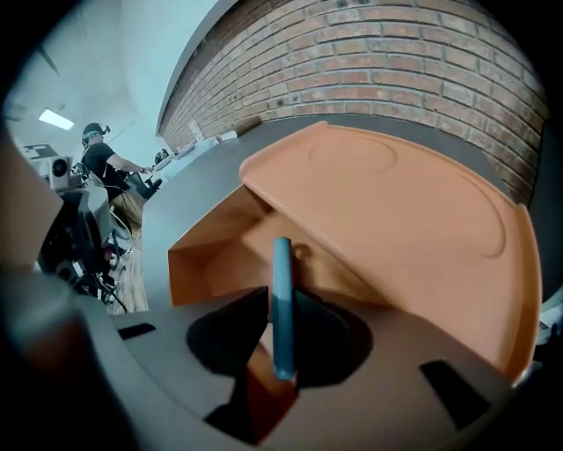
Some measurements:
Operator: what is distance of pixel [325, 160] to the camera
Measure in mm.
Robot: 102 mm
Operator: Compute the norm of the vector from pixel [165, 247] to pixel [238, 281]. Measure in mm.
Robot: 220 mm
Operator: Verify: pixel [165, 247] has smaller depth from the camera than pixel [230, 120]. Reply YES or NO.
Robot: YES
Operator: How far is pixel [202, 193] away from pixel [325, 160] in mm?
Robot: 320 mm
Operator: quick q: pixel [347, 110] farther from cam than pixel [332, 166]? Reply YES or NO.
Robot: YES
